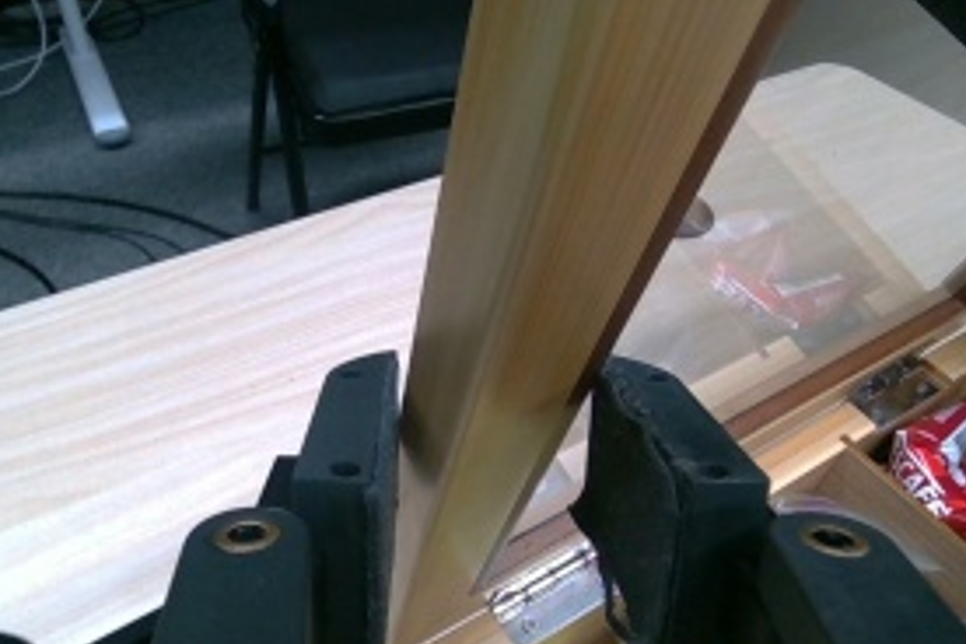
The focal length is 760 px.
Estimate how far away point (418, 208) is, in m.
0.413
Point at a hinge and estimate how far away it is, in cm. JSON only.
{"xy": [554, 593], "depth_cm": 18.9}
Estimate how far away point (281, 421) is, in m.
0.311
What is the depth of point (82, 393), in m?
0.315
